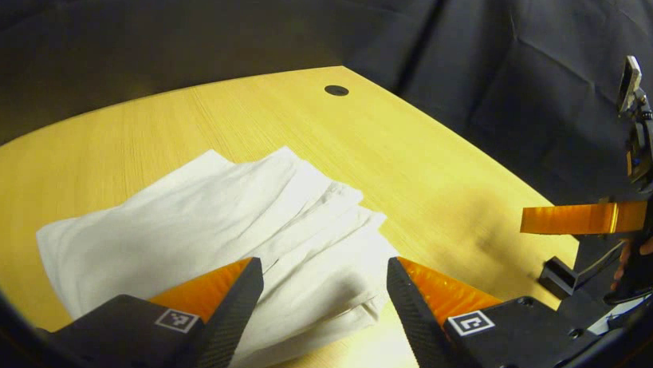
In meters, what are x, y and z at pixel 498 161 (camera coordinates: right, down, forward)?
(0.566, -0.062, 0.700)

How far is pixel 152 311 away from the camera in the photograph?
68mm

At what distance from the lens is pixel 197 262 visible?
0.205m

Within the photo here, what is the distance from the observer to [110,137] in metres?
0.282

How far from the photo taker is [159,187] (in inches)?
10.02

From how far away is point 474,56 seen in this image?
1.900 ft

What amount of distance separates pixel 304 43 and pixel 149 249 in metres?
0.516

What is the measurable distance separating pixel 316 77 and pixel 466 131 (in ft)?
1.726

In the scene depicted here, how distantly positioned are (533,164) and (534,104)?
218 millimetres

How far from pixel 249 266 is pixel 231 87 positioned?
440 millimetres

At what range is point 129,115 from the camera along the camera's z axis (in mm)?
326

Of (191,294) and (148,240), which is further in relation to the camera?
(148,240)

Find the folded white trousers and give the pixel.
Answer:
(218, 232)

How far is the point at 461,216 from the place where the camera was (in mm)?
324

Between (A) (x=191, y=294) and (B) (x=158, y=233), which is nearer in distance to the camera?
(A) (x=191, y=294)

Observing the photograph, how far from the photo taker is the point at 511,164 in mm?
674

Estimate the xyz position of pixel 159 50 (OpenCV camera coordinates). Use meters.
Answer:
(-0.274, -0.230, 0.292)

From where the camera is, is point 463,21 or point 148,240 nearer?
point 148,240
